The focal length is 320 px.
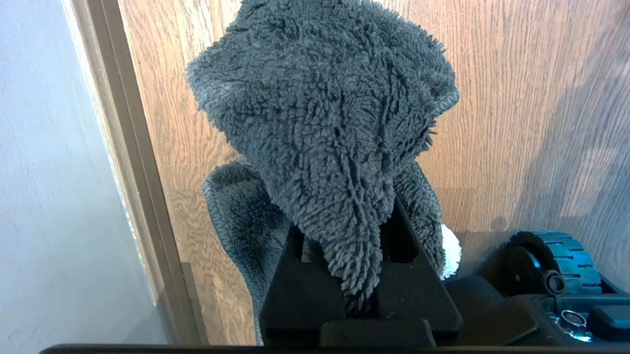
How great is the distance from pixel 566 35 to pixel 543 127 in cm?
12.3

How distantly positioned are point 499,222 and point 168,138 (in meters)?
0.548

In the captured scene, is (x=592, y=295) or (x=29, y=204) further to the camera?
(x=592, y=295)

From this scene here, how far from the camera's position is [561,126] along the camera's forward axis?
466 millimetres

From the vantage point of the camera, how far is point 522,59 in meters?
0.429

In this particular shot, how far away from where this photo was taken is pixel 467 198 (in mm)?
518

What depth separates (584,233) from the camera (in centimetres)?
53.9

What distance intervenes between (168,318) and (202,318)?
0.095 m

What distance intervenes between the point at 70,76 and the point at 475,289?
1.940 feet

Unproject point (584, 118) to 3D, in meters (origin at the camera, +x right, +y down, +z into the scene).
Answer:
(0.391, -0.094, 0.461)

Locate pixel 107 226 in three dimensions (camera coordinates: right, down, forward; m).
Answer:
(-0.267, 0.055, 0.414)

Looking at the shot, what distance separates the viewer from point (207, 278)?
0.592 meters

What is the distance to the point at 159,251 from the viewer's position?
0.511 m

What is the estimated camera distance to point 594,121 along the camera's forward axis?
46.2 cm

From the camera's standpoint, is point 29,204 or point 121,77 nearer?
point 29,204

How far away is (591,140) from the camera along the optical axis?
1.556 feet

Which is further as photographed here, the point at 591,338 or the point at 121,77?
the point at 121,77
